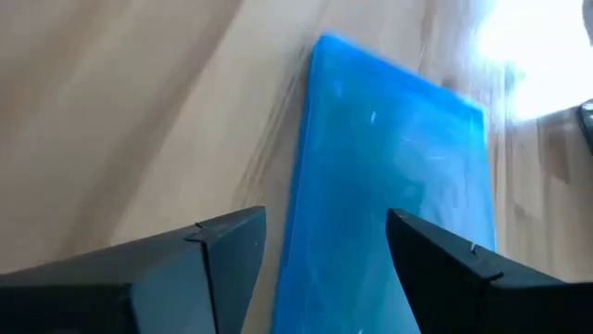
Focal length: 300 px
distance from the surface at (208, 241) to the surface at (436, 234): 59 millimeters
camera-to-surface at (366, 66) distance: 196 millimeters
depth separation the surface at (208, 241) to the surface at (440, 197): 125 millimeters
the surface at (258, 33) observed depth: 170 millimeters
